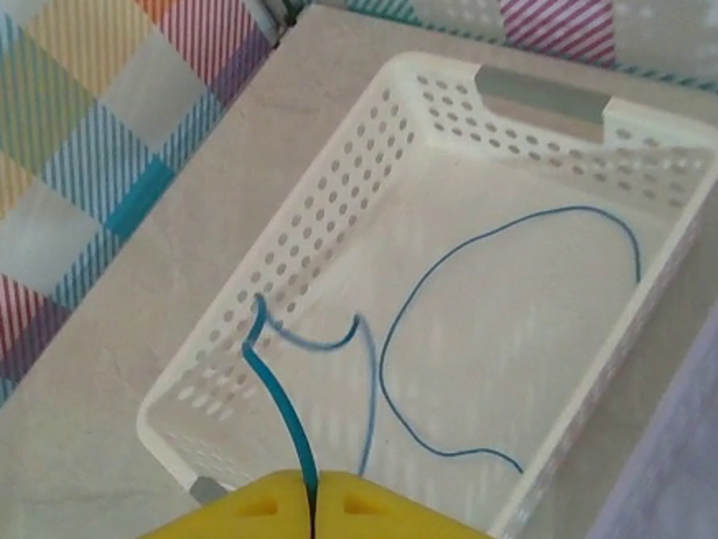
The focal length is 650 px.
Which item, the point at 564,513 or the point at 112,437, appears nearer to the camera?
the point at 564,513

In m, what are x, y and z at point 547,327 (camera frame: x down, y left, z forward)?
(0.034, -0.110, 0.393)

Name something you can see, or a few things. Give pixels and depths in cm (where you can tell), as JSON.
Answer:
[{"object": "white basket", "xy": [277, 244], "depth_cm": 40.9}, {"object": "blue cable", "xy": [295, 437]}]

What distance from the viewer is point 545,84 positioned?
0.376 meters

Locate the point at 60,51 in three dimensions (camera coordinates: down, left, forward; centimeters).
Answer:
(-18.1, 24.9, 51.5)

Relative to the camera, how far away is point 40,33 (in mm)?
497

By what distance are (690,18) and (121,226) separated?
1.660 feet

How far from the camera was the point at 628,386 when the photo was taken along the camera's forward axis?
1.198 ft

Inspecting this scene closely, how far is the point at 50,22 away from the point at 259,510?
0.534 meters

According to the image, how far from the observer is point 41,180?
1.792 feet

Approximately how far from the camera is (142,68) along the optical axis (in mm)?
582

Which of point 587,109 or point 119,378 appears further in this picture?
point 119,378

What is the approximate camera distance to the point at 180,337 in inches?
19.64

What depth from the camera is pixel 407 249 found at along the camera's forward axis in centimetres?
45.3

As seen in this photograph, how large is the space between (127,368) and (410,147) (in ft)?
0.919

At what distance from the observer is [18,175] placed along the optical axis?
0.528 meters

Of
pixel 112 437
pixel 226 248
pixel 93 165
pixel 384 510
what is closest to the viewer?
pixel 384 510

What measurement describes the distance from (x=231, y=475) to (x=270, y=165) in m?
0.264
